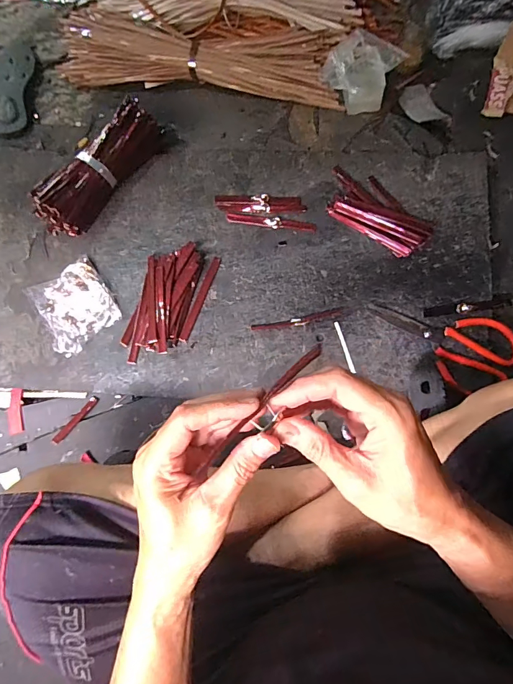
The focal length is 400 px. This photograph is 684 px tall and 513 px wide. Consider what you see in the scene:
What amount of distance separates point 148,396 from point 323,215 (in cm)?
39.9

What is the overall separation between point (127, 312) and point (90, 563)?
36.5cm

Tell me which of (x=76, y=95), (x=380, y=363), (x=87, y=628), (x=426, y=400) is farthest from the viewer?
(x=76, y=95)

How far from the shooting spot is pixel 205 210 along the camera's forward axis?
2.184 feet

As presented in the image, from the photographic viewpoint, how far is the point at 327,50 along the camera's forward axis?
71.2 cm

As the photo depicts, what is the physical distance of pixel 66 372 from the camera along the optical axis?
2.035ft

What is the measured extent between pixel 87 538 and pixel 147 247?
0.442 meters

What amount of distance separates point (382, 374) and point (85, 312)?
470mm

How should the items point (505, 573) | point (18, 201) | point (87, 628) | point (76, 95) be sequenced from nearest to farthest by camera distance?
point (505, 573) < point (87, 628) < point (18, 201) < point (76, 95)

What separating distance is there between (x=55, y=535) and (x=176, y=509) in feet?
0.637

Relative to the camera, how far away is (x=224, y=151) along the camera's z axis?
689 mm

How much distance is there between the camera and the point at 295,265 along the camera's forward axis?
2.081 feet

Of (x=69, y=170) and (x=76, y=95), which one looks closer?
(x=69, y=170)

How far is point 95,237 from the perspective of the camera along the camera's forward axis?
0.677 m

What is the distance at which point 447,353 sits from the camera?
1.914ft

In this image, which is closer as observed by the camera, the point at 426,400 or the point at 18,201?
the point at 426,400

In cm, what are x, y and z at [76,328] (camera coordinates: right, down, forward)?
(-28.3, -2.1, 62.8)

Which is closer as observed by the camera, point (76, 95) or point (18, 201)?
point (18, 201)

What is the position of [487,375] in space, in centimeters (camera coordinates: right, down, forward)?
(33.1, 4.8, 57.1)

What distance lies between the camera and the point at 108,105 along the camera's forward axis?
0.770 meters

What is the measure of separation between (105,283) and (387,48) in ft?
2.038

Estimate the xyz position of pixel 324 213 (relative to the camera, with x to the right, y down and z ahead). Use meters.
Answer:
(0.110, -0.208, 0.646)

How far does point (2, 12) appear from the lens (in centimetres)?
85.1
